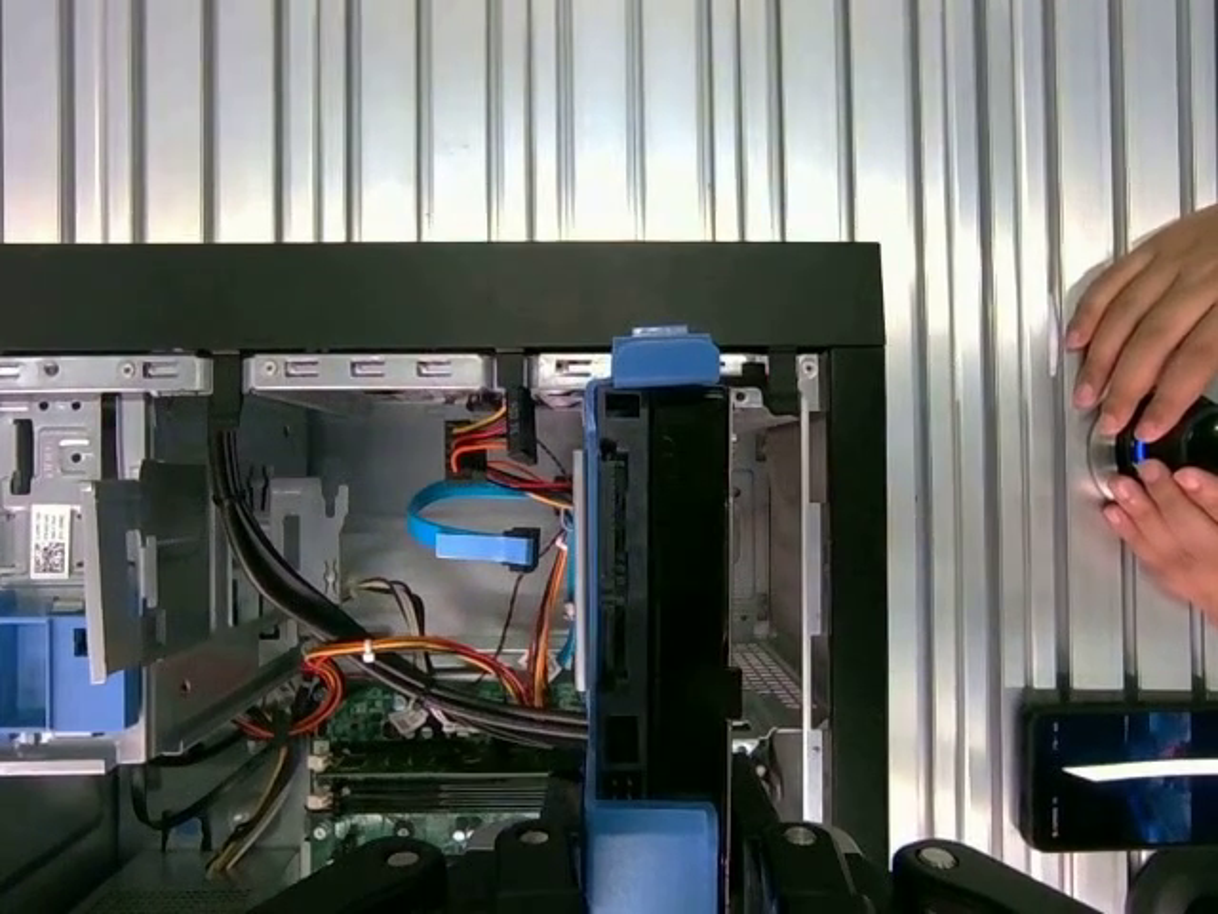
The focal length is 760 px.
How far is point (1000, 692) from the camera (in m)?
0.425
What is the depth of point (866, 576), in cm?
24.8
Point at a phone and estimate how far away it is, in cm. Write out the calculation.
Position in the image: (1118, 775)
Opposite edges: (1117, 702), (1120, 847)
Size in pixels = sqrt((1120 - 1117)^2 + (847 - 702)^2) = 145 px
Physical size: about 7.9 cm
Distance from the camera = focal length * physical size / size in pixels = 760 * 7.9 / 145 = 41.4 cm
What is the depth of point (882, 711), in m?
0.247
